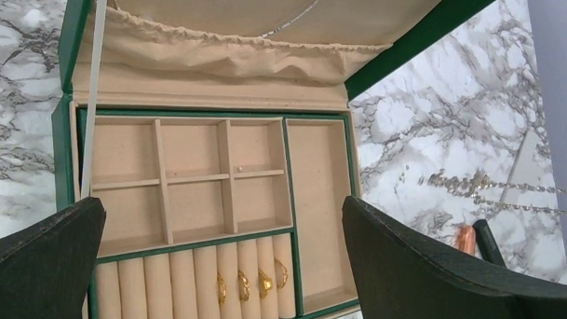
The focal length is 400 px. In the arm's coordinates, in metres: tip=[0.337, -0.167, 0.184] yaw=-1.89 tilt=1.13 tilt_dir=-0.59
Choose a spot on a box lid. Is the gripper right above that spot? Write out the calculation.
Box lid: at (304, 5)
Spot straight below the gripper: (129, 216)
Gap right in the image ~ 0.070 m
Gap up in the image ~ 0.119 m
Image right, in the arm's axes = (cos(yaw), sin(yaw)) = (cos(-1.89), sin(-1.89)) = (-0.314, -0.949)
Image up, in the arm's axes = (-sin(yaw), cos(yaw)) = (0.949, -0.314)
Move = gap right * image right + gap up * image up = 0.070 * (-0.314, -0.949) + 0.119 * (0.949, -0.314) = (0.091, -0.104) m
New position = tip + move = (0.337, -0.167) + (0.091, -0.104) = (0.428, -0.271) m
Distance to move = sqrt(0.091**2 + (-0.104)**2) = 0.138 m
Lined up (within 0.02 m)? 0.138 >= 0.02, so no
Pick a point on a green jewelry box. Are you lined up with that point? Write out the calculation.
Green jewelry box: at (263, 19)
Spot straight below the gripper: (129, 216)
Gap right in the image ~ 0.051 m
Gap up in the image ~ 0.113 m
Image right, in the arm's axes = (cos(yaw), sin(yaw)) = (cos(-1.89), sin(-1.89)) = (-0.314, -0.949)
Image up, in the arm's axes = (-sin(yaw), cos(yaw)) = (0.949, -0.314)
Move = gap right * image right + gap up * image up = 0.051 * (-0.314, -0.949) + 0.113 * (0.949, -0.314) = (0.091, -0.084) m
New position = tip + move = (0.337, -0.167) + (0.091, -0.084) = (0.428, -0.251) m
Distance to move = sqrt(0.091**2 + (-0.084)**2) = 0.124 m
Lined up (within 0.02 m)? 0.124 >= 0.02, so no
